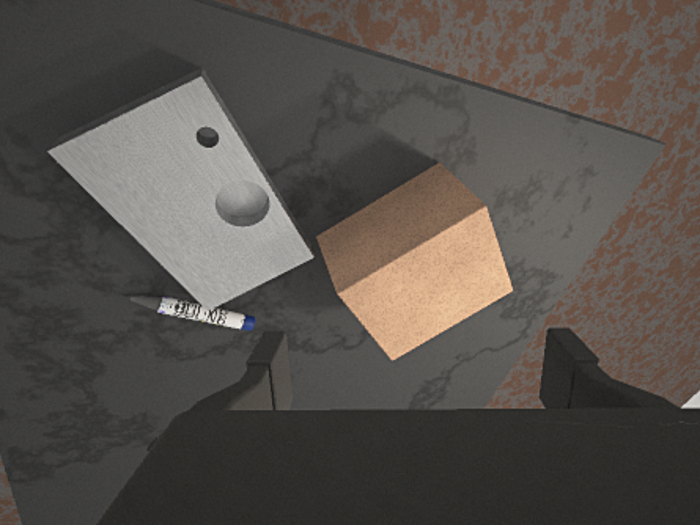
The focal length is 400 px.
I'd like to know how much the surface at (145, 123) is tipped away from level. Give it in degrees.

0 degrees

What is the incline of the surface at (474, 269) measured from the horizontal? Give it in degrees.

0 degrees

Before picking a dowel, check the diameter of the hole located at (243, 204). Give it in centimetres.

5 cm

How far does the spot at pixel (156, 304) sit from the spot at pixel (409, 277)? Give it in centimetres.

25 cm

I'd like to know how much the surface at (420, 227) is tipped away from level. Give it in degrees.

90 degrees

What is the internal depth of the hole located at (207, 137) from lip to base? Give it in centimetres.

2 cm

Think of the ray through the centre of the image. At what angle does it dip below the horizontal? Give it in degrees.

50 degrees

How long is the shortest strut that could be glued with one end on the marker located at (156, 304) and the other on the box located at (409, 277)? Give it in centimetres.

11 cm

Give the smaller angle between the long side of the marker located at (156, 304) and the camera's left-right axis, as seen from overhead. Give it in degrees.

32 degrees

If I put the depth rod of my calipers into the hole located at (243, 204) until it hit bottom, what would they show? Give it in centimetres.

2 cm

